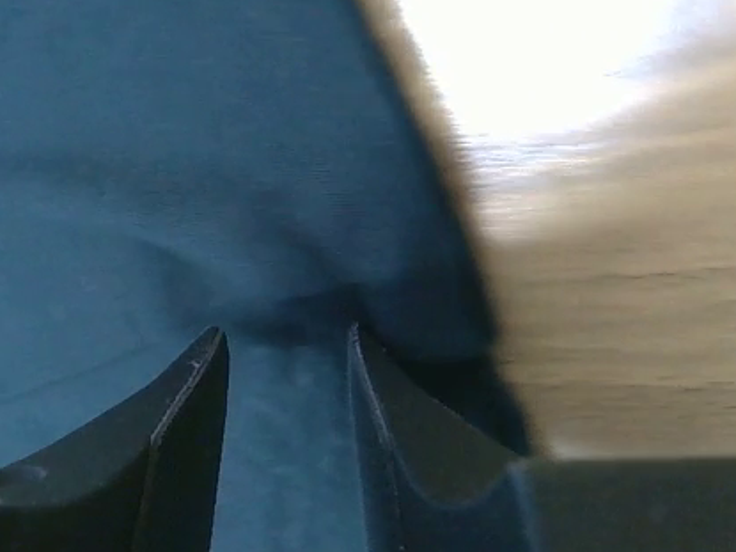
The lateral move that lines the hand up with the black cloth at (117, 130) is 4.2 cm left.
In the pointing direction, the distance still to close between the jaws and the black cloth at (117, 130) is 5.4 cm.
